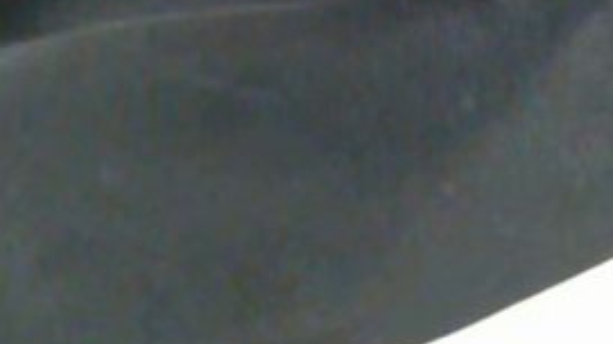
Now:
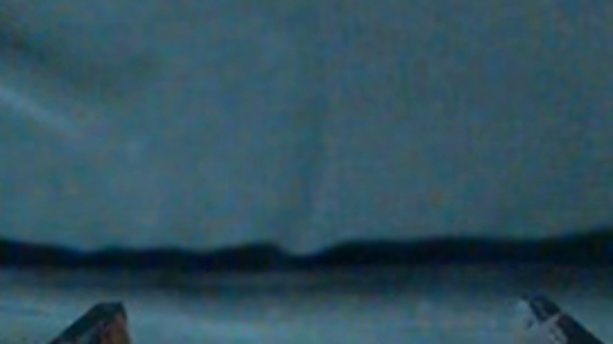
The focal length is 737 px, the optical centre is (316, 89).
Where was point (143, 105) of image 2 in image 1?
out of view
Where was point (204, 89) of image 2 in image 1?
out of view
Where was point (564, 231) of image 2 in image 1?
out of view
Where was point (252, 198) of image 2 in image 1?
out of view
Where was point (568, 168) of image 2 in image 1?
out of view
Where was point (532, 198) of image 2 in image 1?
out of view
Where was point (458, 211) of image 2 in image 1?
out of view
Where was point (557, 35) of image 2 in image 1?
out of view
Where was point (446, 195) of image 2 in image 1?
out of view
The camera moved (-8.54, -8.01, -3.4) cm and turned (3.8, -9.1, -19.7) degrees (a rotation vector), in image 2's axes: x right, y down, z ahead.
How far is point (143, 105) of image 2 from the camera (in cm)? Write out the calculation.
In image 1: out of view, so can't triangulate
Depth ≈ 22.5 cm
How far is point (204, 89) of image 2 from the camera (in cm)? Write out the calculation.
In image 1: out of view, so can't triangulate
Depth ≈ 21.8 cm
